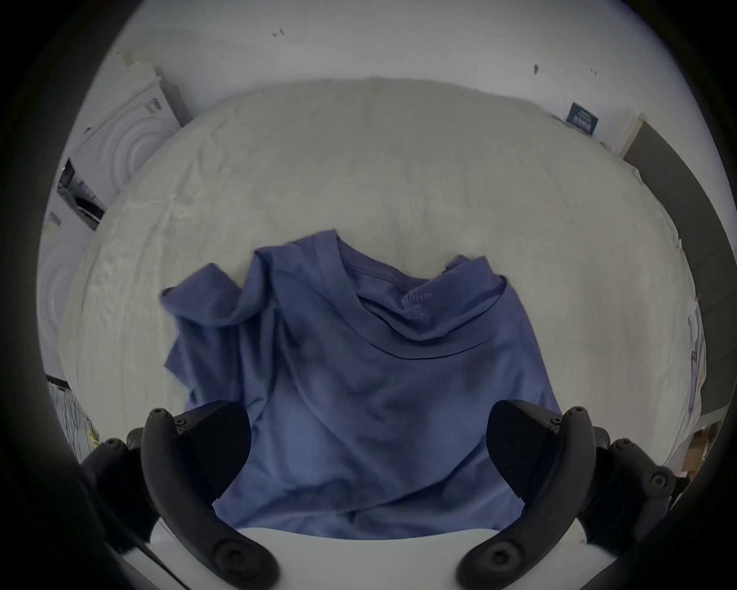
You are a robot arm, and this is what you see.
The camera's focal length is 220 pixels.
- Please determine whether the spot at pixel [366, 481] is closer to the camera than the spot at pixel [257, 310]. Write 1 for yes and 0 for no.
- 1
- The spot at pixel [452, 399] or the spot at pixel [226, 404], farther from camera?
- The spot at pixel [452, 399].
- Estimate depth: the spot at pixel [531, 172].
- 234 mm.
- Camera distance of the spot at pixel [392, 481]?
- 112 mm.
- Please report the distance between the lens and the spot at pixel [356, 469].
- 118 mm.
- Tell me the distance between the spot at pixel [366, 481] and the spot at pixel [531, 172].
- 420 mm.
